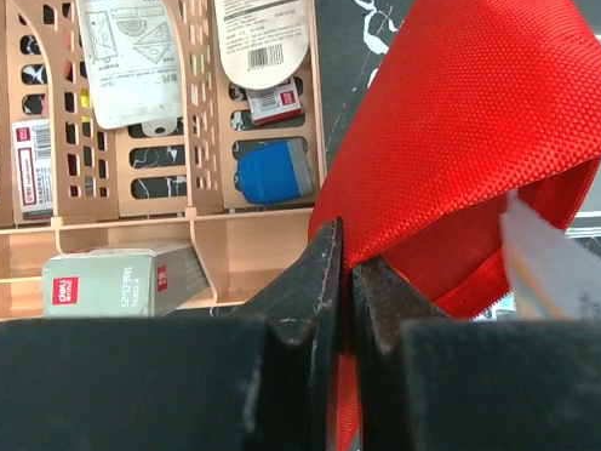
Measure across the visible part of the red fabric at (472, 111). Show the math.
Real size ≈ 8.0 cm
Endpoints: (344, 233), (577, 11)
Size in the image = √((577 − 344)² + (233 − 11)²) = 322 px
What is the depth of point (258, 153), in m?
0.352
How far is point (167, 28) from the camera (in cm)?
35.3
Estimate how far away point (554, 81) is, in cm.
9.7
